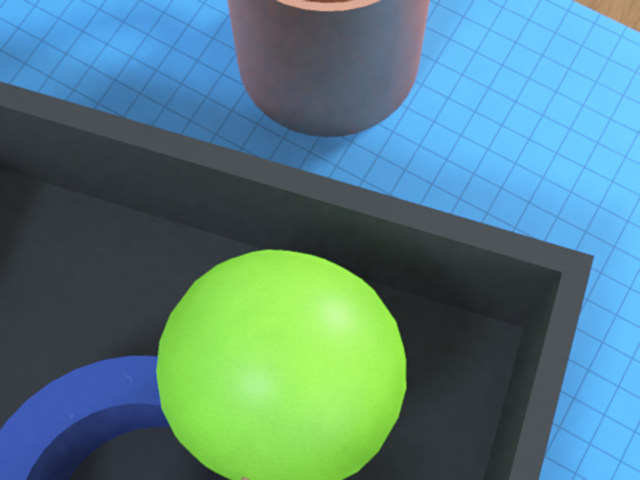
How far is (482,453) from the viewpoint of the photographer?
1.295 feet

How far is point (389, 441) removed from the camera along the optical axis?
0.40m

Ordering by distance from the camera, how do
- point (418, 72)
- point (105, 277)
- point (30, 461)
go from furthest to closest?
point (418, 72), point (105, 277), point (30, 461)

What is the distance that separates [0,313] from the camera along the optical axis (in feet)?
1.36

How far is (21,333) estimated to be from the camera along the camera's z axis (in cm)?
41.1

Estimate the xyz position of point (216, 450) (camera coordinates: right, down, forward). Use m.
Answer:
(-0.029, 0.059, 0.296)

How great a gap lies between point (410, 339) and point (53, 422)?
0.454 ft

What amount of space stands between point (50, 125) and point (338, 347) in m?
0.14

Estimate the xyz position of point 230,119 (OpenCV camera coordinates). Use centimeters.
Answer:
(-3.8, -5.1, 44.4)

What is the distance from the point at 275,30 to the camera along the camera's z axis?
369 millimetres

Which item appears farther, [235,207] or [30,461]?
[235,207]

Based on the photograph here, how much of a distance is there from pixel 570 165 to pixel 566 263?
0.338ft

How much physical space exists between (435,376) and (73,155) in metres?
0.16

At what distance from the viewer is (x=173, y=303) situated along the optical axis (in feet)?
1.36

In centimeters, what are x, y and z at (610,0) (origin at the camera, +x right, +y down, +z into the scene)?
(38.8, -32.0, 141.2)

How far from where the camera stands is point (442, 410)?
1.313ft

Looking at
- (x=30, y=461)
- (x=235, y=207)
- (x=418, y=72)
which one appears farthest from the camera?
(x=418, y=72)

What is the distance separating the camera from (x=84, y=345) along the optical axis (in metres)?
0.41

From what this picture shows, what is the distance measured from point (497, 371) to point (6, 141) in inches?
8.10

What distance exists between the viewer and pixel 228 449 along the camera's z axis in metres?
0.29

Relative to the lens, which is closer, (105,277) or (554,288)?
(554,288)

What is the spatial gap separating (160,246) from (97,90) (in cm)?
7.8

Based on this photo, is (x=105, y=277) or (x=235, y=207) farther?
(x=105, y=277)
